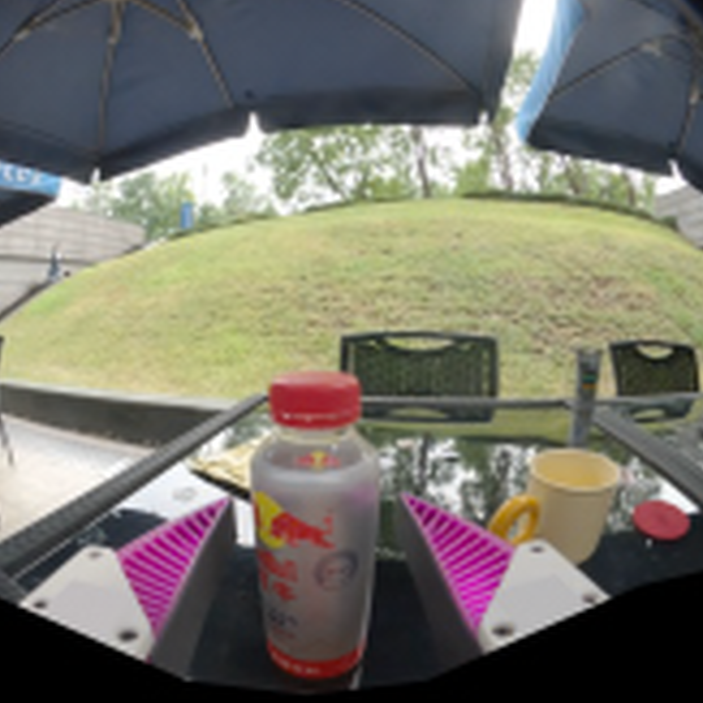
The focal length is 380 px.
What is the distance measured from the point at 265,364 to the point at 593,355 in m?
3.12

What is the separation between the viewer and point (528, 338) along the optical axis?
3.30 meters

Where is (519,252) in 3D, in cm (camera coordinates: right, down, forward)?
(211.1, -121.1, 423.5)

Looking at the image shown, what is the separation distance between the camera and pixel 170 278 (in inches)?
180.04

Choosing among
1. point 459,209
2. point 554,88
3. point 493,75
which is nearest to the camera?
point 554,88

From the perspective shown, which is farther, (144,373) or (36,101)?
(144,373)

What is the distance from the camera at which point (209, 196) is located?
5.18 metres

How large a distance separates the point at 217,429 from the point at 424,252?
4.12 m

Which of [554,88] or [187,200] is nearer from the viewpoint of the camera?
[554,88]

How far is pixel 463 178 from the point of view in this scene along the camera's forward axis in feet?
15.89

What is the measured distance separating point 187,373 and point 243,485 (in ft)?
10.90

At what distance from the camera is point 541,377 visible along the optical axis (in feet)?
9.73

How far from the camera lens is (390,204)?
16.953 ft

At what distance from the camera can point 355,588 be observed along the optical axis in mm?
152

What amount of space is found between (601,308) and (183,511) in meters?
4.40

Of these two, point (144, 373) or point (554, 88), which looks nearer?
point (554, 88)

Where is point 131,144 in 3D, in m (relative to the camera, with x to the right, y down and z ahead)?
(-1.384, -1.369, 1.869)

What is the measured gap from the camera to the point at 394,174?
495.3cm

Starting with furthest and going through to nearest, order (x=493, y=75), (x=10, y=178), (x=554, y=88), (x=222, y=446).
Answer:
(x=10, y=178)
(x=493, y=75)
(x=554, y=88)
(x=222, y=446)

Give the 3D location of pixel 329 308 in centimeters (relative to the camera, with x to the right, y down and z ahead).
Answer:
(-21.3, -44.1, 382.7)

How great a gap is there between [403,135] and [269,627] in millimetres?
5777

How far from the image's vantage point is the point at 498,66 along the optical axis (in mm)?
1127

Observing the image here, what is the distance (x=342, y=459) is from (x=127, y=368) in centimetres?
411.7
